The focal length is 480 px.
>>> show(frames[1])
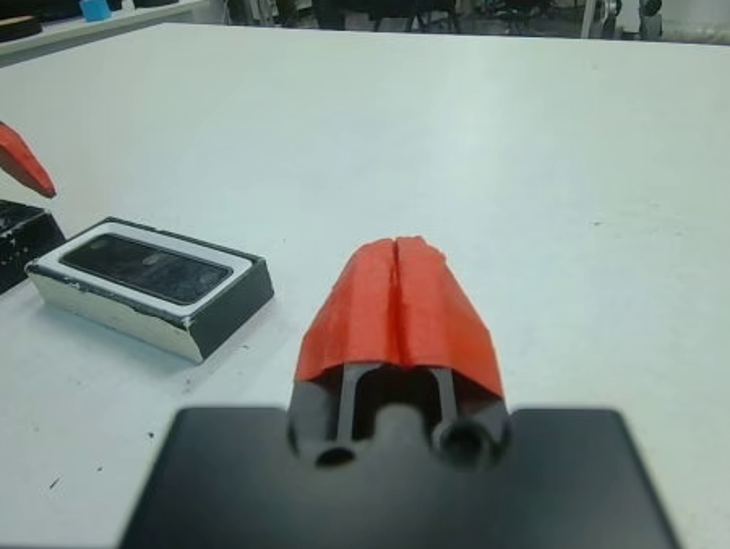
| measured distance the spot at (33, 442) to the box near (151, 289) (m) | 0.069 |
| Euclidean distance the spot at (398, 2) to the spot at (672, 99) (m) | 2.169 |
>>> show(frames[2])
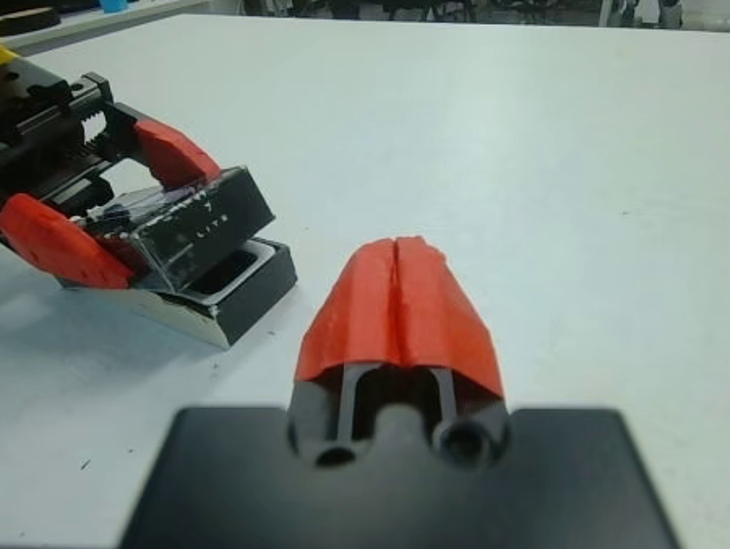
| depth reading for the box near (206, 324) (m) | 0.196 |
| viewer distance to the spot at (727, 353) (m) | 0.168 |
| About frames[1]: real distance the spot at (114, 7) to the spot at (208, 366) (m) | 1.270 |
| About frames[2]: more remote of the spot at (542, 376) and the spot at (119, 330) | spot at (119, 330) |
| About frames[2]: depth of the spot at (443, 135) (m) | 0.366 |
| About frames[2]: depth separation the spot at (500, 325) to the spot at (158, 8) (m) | 0.836 |
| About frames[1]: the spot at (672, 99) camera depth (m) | 0.412 |
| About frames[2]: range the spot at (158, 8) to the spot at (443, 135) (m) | 0.924 |
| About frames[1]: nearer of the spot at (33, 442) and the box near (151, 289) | spot at (33, 442) |
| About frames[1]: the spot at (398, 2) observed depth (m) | 2.279 |
